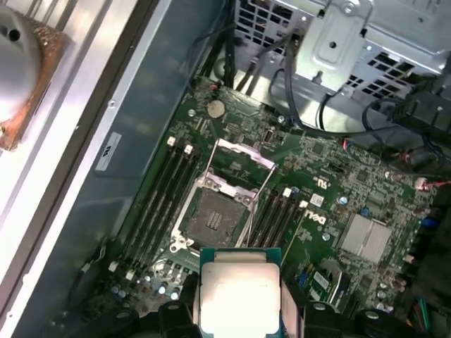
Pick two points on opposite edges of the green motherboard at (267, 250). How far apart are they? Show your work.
Physical size ≈ 30.6 cm
Opposite edges: (139, 192), (390, 305)
Size in pixels = √((390 - 139)² + (305 - 192)²) = 275 px
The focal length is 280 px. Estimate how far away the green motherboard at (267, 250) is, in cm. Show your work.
Depth = focal length · physical size / size in pixels = 280 · 30.6 / 275 = 31.2 cm
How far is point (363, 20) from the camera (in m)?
0.236
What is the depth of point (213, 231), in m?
0.310
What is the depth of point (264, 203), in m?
0.312
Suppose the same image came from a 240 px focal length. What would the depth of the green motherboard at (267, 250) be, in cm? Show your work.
Depth = focal length · physical size / size in pixels = 240 · 30.6 / 275 = 26.7 cm
